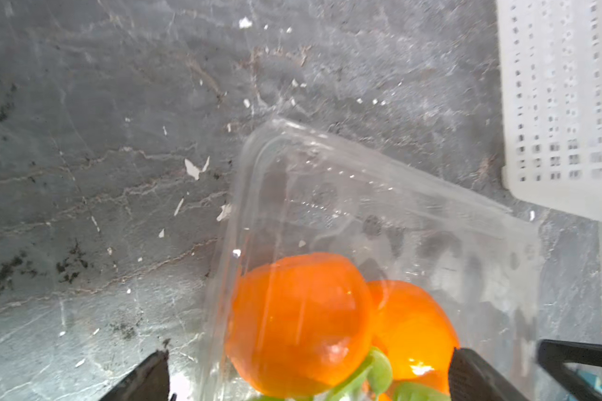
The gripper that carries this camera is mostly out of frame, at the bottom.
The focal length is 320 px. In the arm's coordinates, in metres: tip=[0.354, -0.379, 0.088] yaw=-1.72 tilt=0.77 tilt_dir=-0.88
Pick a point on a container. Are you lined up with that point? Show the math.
Container: pixel (321, 197)
Spot straight below the gripper: (233, 316)
Gap right in the image ≈ 0.050 m
Gap up in the image ≈ 0.057 m
Image right, in the arm's axes = (cos(yaw), sin(yaw)) = (cos(-1.72), sin(-1.72)) = (-0.149, -0.989)
Image up, in the arm's axes = (-sin(yaw), cos(yaw)) = (0.989, -0.149)
Move = gap right × image right + gap up × image up = 0.050 × (-0.149, -0.989) + 0.057 × (0.989, -0.149) = (0.049, -0.058) m
New position = tip + move = (0.354, -0.379) + (0.049, -0.058) = (0.403, -0.437) m
Distance to move = √(0.049² + (-0.058)²) = 0.076 m
Lined up (within 0.02 m)? 0.076 ≥ 0.02, so no
